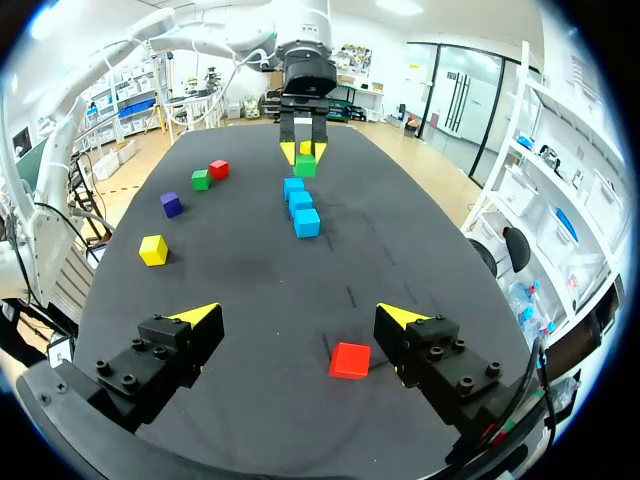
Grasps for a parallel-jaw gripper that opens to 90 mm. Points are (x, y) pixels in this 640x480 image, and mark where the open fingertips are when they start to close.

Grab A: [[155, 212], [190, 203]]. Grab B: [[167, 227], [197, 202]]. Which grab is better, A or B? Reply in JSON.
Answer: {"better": "A", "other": "misses"}

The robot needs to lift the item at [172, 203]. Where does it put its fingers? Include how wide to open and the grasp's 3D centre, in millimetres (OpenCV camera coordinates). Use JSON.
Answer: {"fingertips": [[159, 213], [184, 202]], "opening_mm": 52, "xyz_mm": [-236, -45, 317]}

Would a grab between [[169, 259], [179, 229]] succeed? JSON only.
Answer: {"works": false, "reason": "slips"}

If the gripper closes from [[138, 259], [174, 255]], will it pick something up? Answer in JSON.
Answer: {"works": true}

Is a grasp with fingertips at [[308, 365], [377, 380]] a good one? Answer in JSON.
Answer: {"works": true}

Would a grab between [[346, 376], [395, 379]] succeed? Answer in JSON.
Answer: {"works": false, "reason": "finger_hits_object"}

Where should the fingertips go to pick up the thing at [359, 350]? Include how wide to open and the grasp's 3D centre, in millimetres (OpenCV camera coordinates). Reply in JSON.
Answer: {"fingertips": [[320, 360], [371, 366]], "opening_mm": 53, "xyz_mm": [39, 128, 176]}

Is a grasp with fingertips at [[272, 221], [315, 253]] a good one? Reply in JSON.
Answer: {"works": false, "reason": "slips"}

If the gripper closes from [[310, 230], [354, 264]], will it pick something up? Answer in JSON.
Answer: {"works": false, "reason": "finger_hits_object"}

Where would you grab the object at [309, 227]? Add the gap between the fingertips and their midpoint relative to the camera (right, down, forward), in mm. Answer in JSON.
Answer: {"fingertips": [[287, 229], [322, 226]], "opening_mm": 54, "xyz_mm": [-2, -8, 311]}

